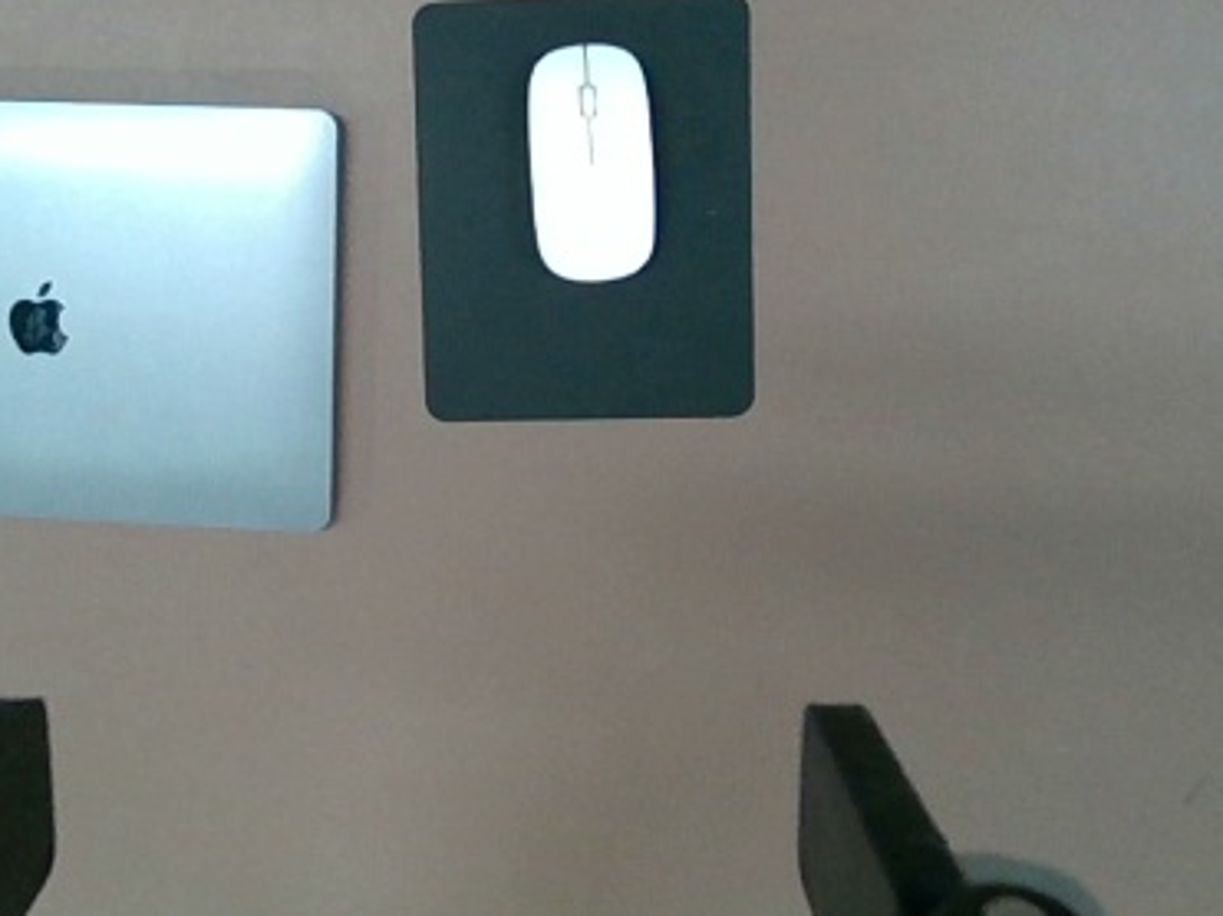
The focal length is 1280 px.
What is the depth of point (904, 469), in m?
0.637
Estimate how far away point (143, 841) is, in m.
0.675
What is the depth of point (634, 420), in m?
0.641
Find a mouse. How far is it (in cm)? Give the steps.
Pixel: (591, 163)
Edges: (588, 43), (597, 280)
Size in pixels = sqrt((597 - 588)^2 + (280 - 43)^2) = 237 px
Physical size: about 11.3 cm
Distance from the camera = focal length * physical size / size in pixels = 1280 * 11.3 / 237 = 61.0 cm
